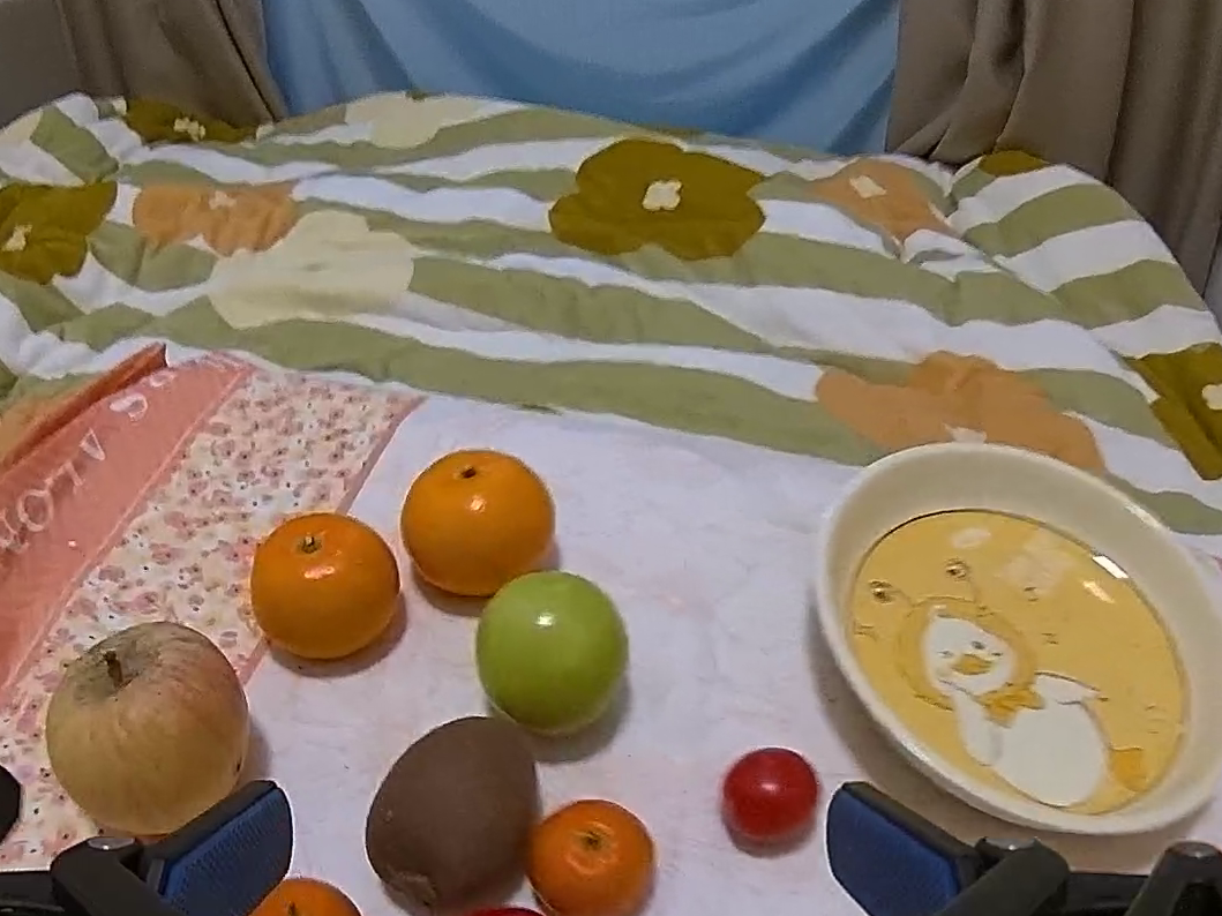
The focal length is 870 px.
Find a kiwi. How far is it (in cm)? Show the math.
Pixel: (454, 811)
Endpoints: (367, 851), (536, 781)
Span in the image = √((536 − 367)² + (851 − 781)²) = 183 px
Real span ≈ 5.7 cm
Distance = focal length × real span ÷ span in the image = 870 × 5.7 ÷ 183 = 27.1 cm
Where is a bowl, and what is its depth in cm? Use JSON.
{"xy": [1043, 650], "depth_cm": 31.5}
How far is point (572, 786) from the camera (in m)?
0.290
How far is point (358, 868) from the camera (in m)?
0.269
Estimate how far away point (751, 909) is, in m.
0.257
